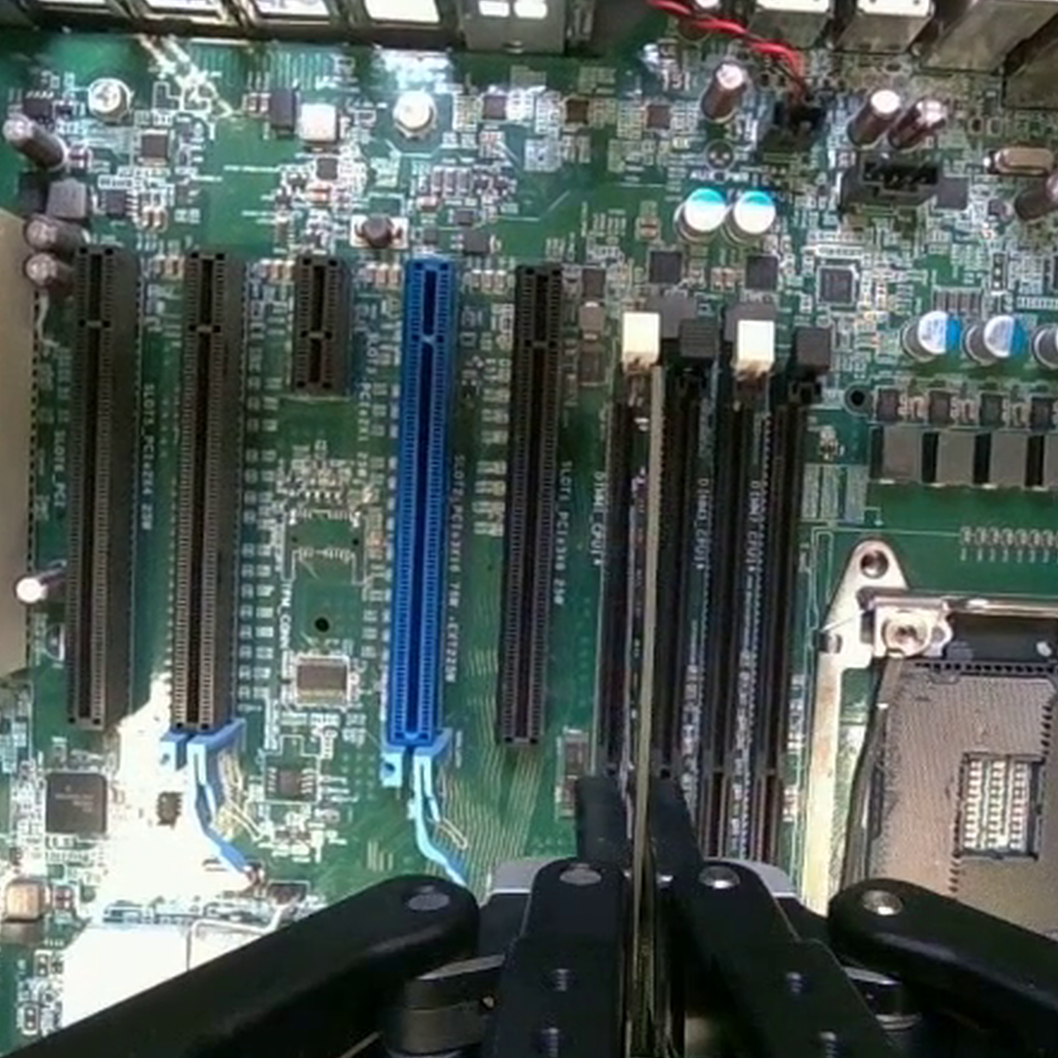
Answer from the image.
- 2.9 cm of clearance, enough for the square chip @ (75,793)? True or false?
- True
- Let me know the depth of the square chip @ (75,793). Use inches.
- 7.2 in
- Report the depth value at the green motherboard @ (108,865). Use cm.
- 18.5 cm
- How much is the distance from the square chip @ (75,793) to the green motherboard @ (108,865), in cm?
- 1.6 cm
